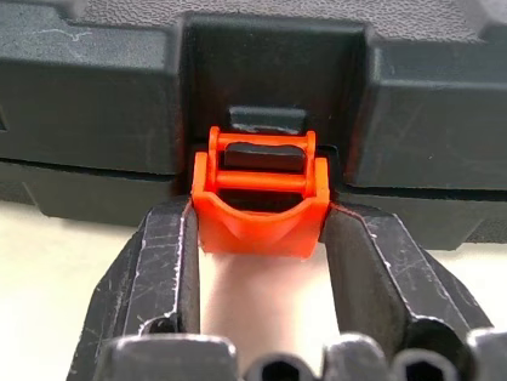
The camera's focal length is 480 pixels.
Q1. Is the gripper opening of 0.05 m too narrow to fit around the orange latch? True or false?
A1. false

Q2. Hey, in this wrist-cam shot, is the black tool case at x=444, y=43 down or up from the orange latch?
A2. up

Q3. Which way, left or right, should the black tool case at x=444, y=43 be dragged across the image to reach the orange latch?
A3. left

